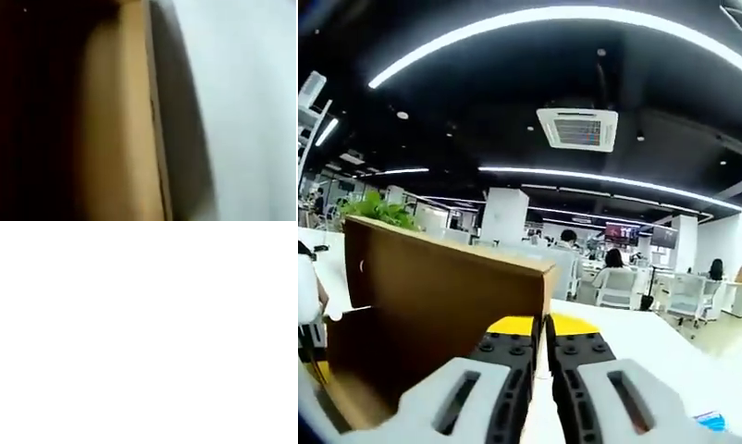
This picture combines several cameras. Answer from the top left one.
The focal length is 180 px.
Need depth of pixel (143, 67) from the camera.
Approximately 16.3 cm.
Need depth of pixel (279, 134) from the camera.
Approximately 11.9 cm.
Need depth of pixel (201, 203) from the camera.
Approximately 11.3 cm.
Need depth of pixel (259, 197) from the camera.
Approximately 10.6 cm.
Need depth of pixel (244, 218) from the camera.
Approximately 10.2 cm.
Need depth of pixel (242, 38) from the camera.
Approximately 15.6 cm.
